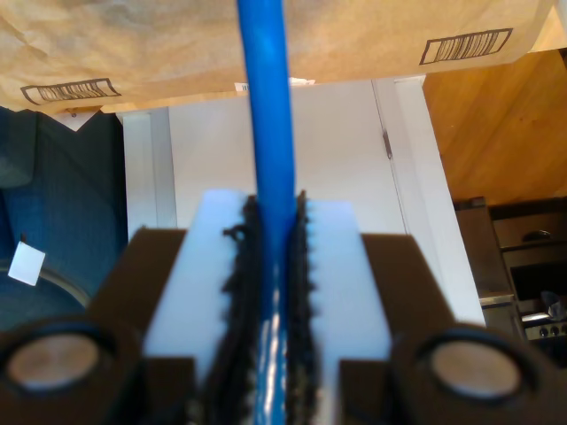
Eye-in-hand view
Operator: Estimate how far from the lens the spot at pixel x=20, y=82 is. Report lengths in cm.
Robot: 34.5 centimetres.
Operator: distance camera the spot at pixel x=138, y=73
Report lengths in cm.
Robot: 35.0 centimetres.
Operator: So how far away from us is the spot at pixel x=64, y=93 in this picture? Report lengths in cm.
Robot: 35.7 centimetres.
